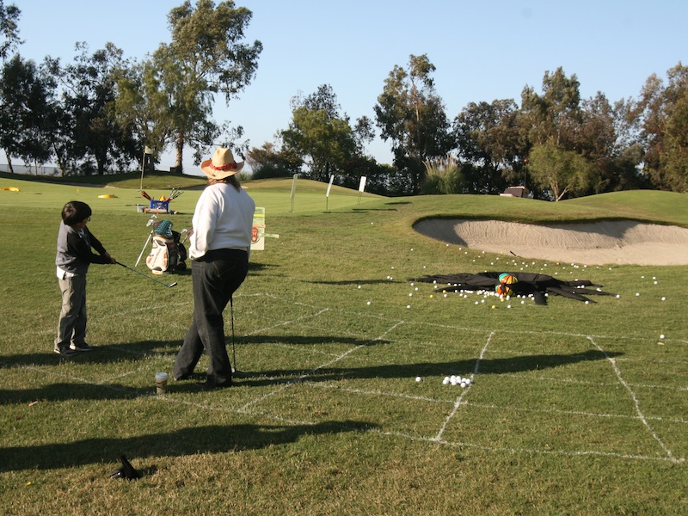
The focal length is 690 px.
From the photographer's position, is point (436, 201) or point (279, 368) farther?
point (436, 201)

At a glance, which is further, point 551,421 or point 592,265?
point 592,265

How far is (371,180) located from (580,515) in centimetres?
6319

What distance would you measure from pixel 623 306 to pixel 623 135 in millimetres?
63653

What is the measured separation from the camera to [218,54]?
65.4 metres

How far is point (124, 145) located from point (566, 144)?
4190cm

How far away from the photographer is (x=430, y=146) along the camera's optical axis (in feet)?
222

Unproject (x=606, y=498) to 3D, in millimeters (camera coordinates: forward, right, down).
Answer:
(4838, 1833, 1677)

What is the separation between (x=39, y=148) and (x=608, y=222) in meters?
55.2

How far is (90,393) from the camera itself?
6.77 meters

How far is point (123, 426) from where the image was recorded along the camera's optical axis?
5.90m

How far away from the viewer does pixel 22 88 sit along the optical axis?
61.5 metres

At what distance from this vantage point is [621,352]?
9.13 meters

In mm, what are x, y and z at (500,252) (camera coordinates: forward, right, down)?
(21553, 4884, -175)

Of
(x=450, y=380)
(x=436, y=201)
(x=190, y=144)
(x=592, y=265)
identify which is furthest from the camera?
(x=190, y=144)

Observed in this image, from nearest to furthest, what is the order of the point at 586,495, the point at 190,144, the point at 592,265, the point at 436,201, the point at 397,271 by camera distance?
the point at 586,495
the point at 397,271
the point at 592,265
the point at 436,201
the point at 190,144

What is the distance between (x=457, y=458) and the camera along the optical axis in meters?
5.45

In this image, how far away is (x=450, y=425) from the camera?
20.3 feet

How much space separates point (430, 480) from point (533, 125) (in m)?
63.8

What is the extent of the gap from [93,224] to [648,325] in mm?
14444

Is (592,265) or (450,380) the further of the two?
(592,265)

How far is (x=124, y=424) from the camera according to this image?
596 cm

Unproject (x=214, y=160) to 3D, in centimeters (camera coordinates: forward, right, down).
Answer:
(702, -132, -99)
